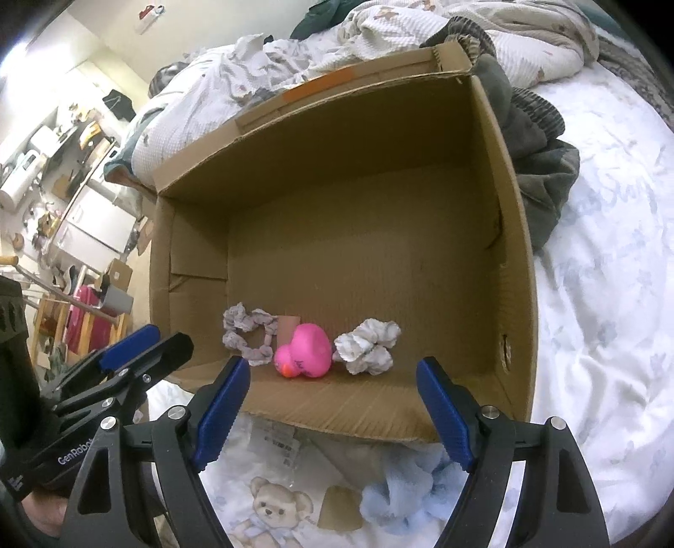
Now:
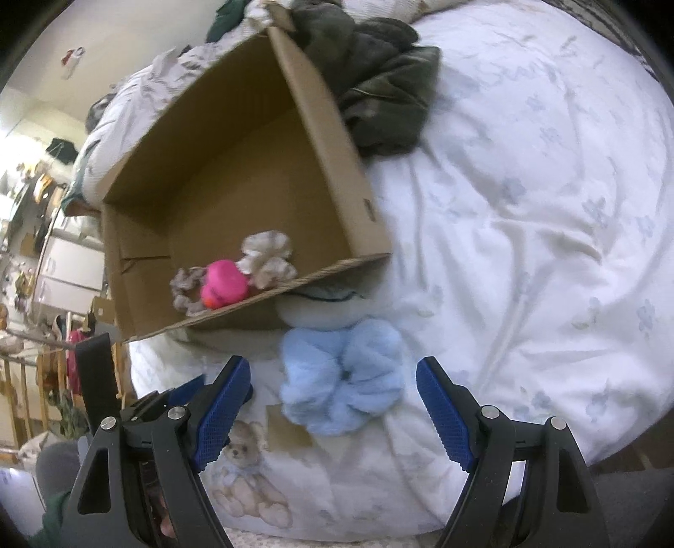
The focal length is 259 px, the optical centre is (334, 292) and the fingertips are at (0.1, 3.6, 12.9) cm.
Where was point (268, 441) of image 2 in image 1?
[319, 518]
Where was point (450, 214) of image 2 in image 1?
[553, 344]
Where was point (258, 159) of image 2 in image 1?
[373, 213]
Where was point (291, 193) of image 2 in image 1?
[409, 274]
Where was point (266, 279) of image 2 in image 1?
[361, 367]
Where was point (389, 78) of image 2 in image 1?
[545, 181]
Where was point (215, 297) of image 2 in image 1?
[297, 369]
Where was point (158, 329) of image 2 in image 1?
[199, 364]
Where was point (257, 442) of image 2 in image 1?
[299, 511]
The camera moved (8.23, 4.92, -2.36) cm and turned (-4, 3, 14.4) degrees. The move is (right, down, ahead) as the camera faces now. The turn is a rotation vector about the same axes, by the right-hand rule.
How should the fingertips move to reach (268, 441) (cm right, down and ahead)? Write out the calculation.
Same point in image 1: (319, 518)
Lens distortion: too large to triangulate
Depth by eye ≈ 19.3 cm
Right of the camera ≈ -5.7 cm
Down from the camera ≈ 13.0 cm
Offset = (right, down, depth) - fingertips = (-5.7, 13.0, 19.3) - (0.1, 3.6, 12.9) = (-5.8, 9.4, 6.4) cm
Is that point where the fingertips would close? no
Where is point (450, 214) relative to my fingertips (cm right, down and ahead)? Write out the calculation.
Same point in image 1: (553, 344)
Lens distortion: too large to triangulate
Depth by eye ≈ 18.3 cm
Right of the camera ≈ 9.1 cm
Down from the camera ≈ -6.1 cm
Offset = (right, down, depth) - fingertips = (9.1, -6.1, 18.3) - (0.1, 3.6, 12.9) = (9.0, -9.7, 5.4) cm
Is that point where the fingertips would close? no
